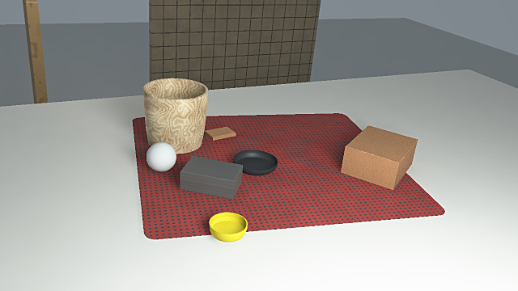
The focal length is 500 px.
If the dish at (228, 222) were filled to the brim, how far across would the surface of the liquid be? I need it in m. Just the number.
0.053
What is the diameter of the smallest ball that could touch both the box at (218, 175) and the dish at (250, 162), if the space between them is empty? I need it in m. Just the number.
0.025
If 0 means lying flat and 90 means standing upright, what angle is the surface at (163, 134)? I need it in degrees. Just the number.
85
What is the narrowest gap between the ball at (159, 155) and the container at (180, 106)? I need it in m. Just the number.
0.036
